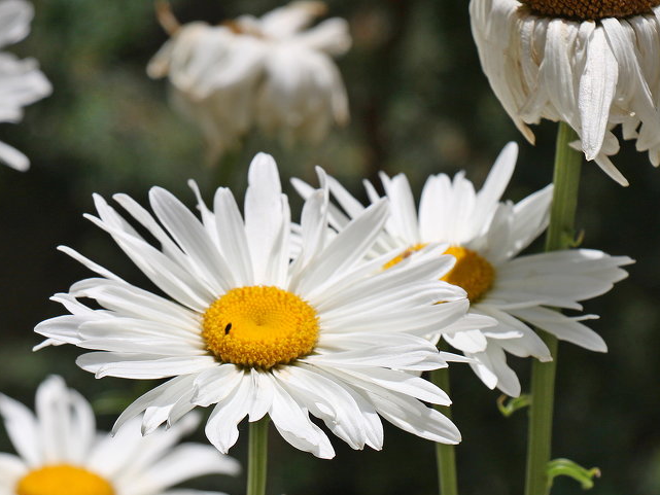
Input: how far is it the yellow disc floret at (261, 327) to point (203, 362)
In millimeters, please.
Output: 12mm
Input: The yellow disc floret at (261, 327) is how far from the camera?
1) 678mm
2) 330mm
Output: 2
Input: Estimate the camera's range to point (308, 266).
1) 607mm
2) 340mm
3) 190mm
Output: 2
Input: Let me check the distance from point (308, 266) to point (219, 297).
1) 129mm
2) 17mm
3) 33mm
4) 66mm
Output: 2
